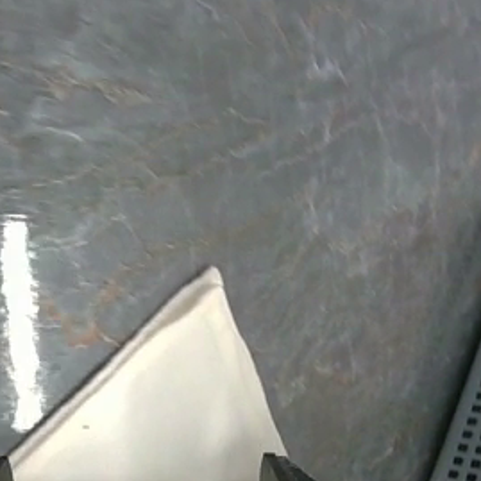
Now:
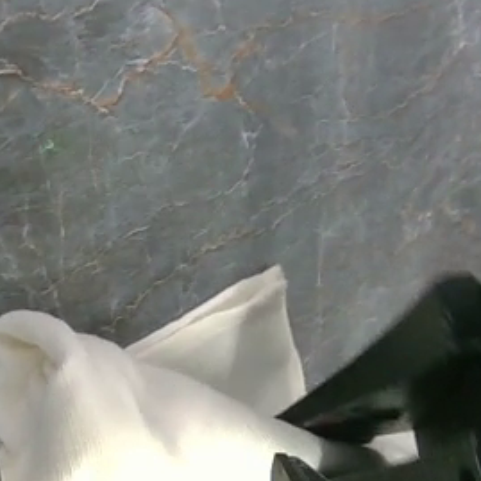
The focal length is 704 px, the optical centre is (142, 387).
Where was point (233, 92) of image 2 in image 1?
[99, 334]
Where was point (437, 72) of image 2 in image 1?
[295, 259]
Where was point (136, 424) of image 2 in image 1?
moved
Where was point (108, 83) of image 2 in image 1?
out of view
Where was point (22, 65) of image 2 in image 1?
out of view
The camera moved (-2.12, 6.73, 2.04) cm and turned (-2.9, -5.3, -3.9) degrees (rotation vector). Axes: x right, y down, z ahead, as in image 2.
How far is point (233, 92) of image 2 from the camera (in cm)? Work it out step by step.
Match in image 1: (99, 334)
Lens distortion: small
Corrected for the turn = (99, 334) rotated by (2.9, 5.3, 3.9) degrees = (169, 297)
Shift in y = 297 - 92 = 205 px
Pixels from centre = 297 - 387 = -90 px
Depth = (focal length · move down - pixels from centre · move ahead) / shift = (704 · 6.73 - (-90) · 2.04) / 205 = (4737.92 - (-183.6)) / 205 = 4921.52 / 205 = 24.0 cm
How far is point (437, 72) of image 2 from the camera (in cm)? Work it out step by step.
Match in image 1: (295, 259)
Lens distortion: small
Corrected for the turn = (295, 259) rotated by (2.9, 5.3, 3.9) degrees = (377, 231)
Shift in y = 231 - 72 = 159 px
Pixels from centre = 231 - 387 = -156 px
Depth = (focal length · move down - pixels from centre · move ahead) / shift = (704 · 6.73 - (-156) · 2.04) / 159 = (4737.92 - (-318.24)) / 159 = 5056.16 / 159 = 31.8 cm
